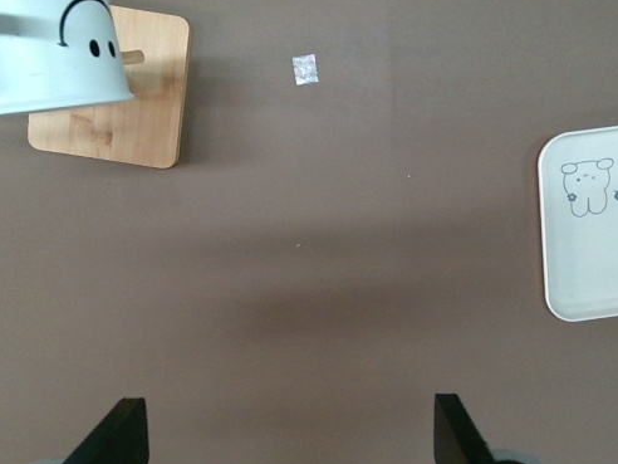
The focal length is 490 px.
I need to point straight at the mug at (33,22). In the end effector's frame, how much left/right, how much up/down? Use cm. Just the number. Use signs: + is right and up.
[-13.7, 15.6]

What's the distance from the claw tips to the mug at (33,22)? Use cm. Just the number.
22.7

